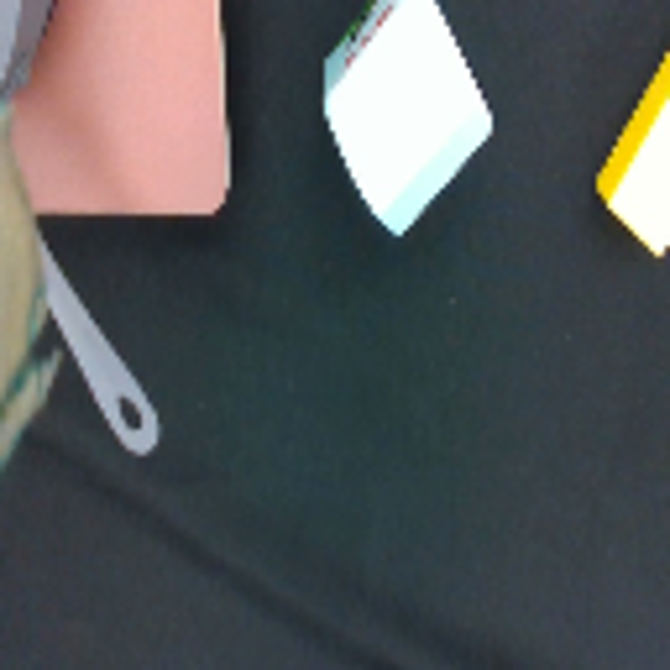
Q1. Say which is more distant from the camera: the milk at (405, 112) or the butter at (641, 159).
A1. The butter.

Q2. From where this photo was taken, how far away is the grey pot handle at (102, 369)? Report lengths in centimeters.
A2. 25.6 centimeters.

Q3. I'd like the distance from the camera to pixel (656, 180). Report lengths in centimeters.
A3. 30.2 centimeters.

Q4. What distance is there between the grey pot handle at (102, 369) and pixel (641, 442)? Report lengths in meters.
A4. 0.288 meters.

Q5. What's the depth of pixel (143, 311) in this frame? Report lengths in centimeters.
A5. 33.5 centimeters.

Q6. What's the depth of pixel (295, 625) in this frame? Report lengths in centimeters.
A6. 40.1 centimeters.

